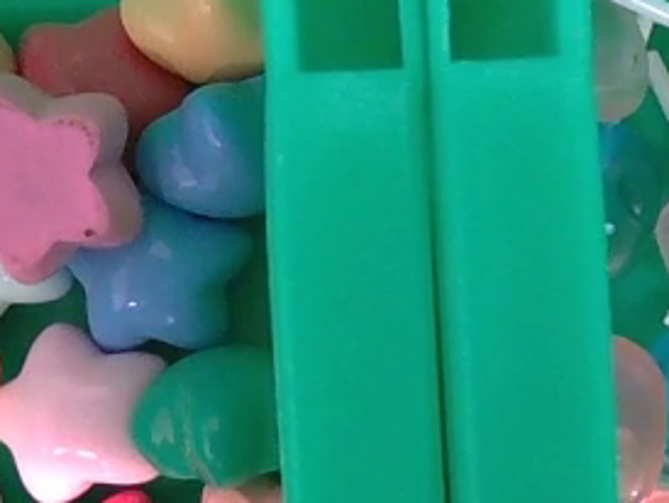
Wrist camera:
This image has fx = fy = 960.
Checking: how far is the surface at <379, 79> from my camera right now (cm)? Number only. 7.0
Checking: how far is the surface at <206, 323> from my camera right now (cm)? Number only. 13.6
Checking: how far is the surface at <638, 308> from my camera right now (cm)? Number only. 13.3
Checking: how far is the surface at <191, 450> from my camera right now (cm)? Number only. 12.6
